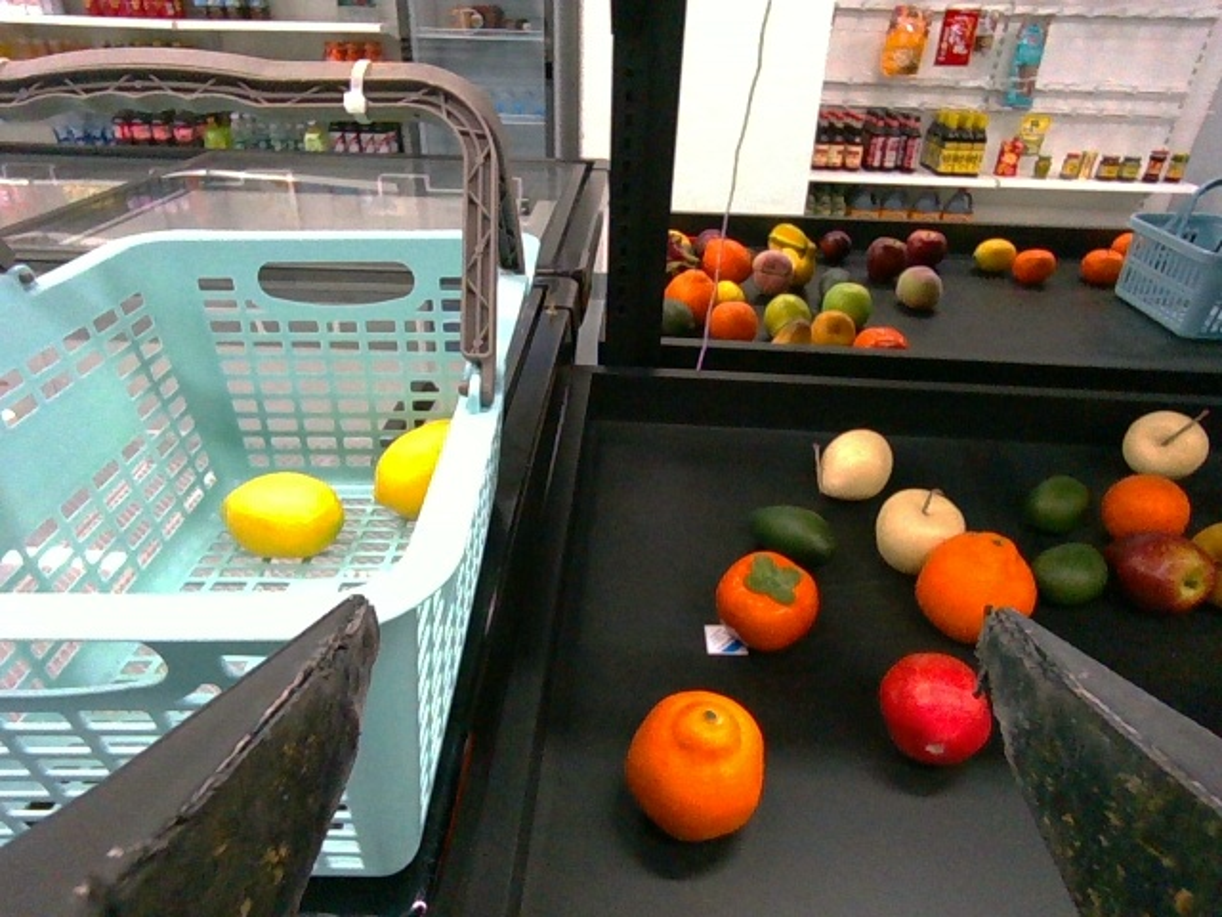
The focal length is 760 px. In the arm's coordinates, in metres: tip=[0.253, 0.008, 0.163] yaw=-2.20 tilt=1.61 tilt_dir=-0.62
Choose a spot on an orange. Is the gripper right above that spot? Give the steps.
Orange: pixel (694, 768)
Spot straight below the gripper: below the image
Error right in the image ≈ 0.056 m
Error up in the image ≈ 0.260 m
Image right, in the arm's axes = (cos(yaw), sin(yaw)) = (cos(-2.20), sin(-2.20)) = (-0.589, -0.808)
Image up, in the arm's axes = (-sin(yaw), cos(yaw)) = (0.808, -0.589)
Move = error right · image right + error up · image up = 0.056 · (-0.589, -0.808) + 0.260 · (0.808, -0.589) = (0.177, -0.198) m
New position = tip + move = (0.253, 0.008) + (0.177, -0.198) = (0.430, -0.190) m
Length of the move = √(0.177² + (-0.198)²) = 0.266 m
Lined up (within 0.02 m)? 0.266 ≥ 0.02, so no
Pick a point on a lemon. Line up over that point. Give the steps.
Lemon: pixel (287, 514)
Spot straight below the gripper: below the image
Error right in the image ≈ -0.209 m
Error up in the image ≈ 0.334 m
Image right, in the arm's axes = (cos(yaw), sin(yaw)) = (cos(-2.20), sin(-2.20)) = (-0.589, -0.808)
Image up, in the arm's axes = (-sin(yaw), cos(yaw)) = (0.808, -0.589)
Move = error right · image right + error up · image up = -0.209 · (-0.589, -0.808) + 0.334 · (0.808, -0.589) = (0.393, -0.028) m
New position = tip + move = (0.253, 0.008) + (0.393, -0.028) = (0.646, -0.020) m
Length of the move = √(0.393² + (-0.028)²) = 0.394 m
Lined up before the move (within 0.02 m)? 0.394 ≥ 0.02, so no
